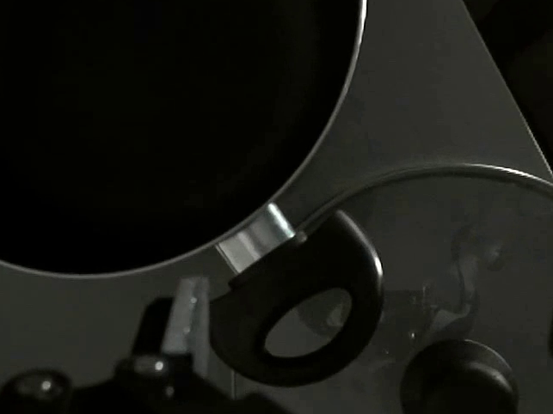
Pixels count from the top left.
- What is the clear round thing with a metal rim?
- It is a glass lid.
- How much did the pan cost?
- I can't tell the pan's price from the photo.
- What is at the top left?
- It is a dark pan or pot with a thin, shiny rim.
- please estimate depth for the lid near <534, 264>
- Looks like 0.366 metres.
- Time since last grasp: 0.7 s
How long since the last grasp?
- It has been 0.7 s since the last grasp.
